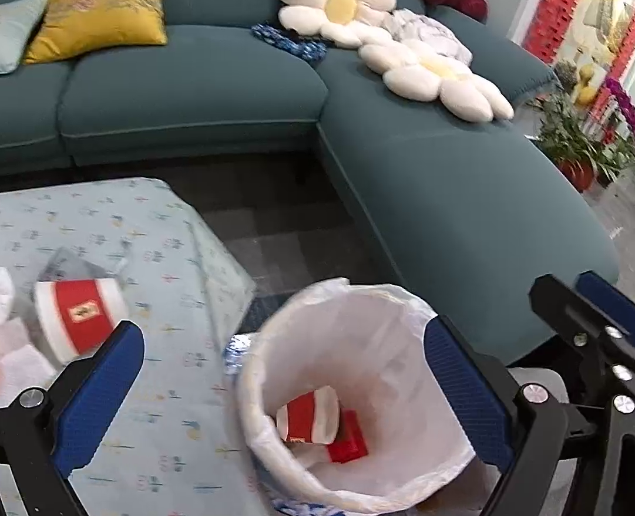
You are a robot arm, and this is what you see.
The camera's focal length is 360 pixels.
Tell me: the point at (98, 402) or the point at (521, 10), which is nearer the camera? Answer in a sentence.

Of the point at (98, 402) and the point at (521, 10), the lower depth value goes to the point at (98, 402).

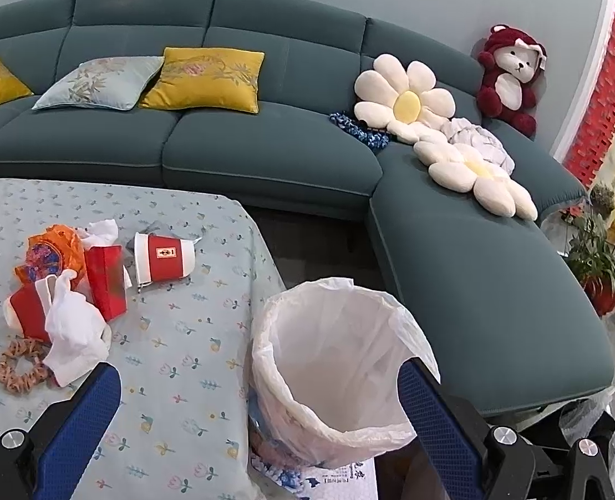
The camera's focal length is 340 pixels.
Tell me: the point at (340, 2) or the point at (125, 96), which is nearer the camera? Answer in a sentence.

Of the point at (340, 2) and the point at (125, 96), the lower depth value goes to the point at (125, 96).

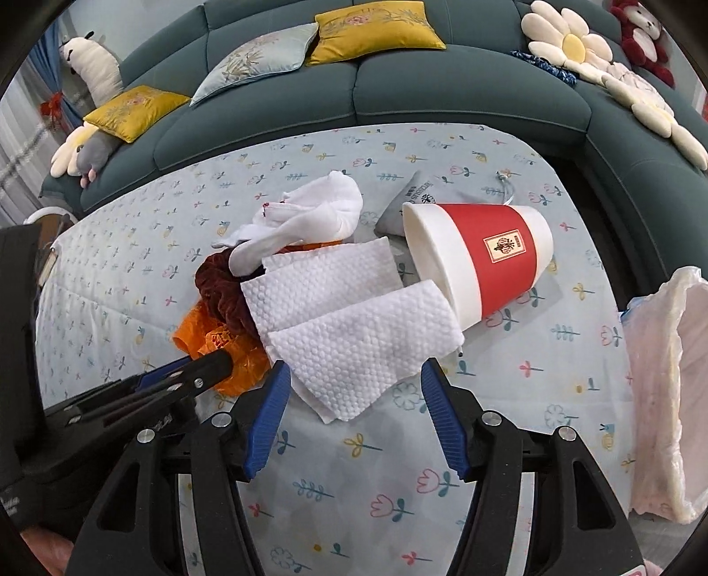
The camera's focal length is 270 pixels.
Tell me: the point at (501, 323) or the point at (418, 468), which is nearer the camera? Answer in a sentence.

Of the point at (501, 323) and the point at (418, 468), the lower depth value goes to the point at (418, 468).

